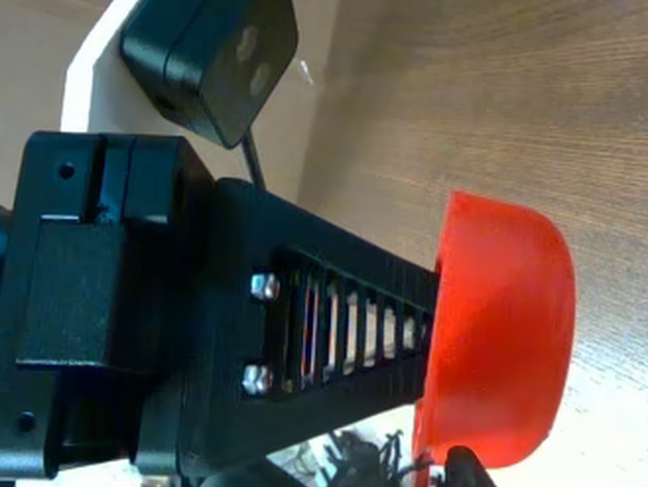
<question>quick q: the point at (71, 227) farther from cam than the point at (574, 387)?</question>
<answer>No</answer>
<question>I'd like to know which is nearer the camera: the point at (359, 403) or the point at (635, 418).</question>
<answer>The point at (359, 403)</answer>
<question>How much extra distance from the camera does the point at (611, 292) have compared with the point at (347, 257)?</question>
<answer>4.8in</answer>
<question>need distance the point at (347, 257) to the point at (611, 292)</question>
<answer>6.8in</answer>
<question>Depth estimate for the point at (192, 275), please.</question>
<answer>5.7in</answer>
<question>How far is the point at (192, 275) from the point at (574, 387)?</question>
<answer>8.4in</answer>
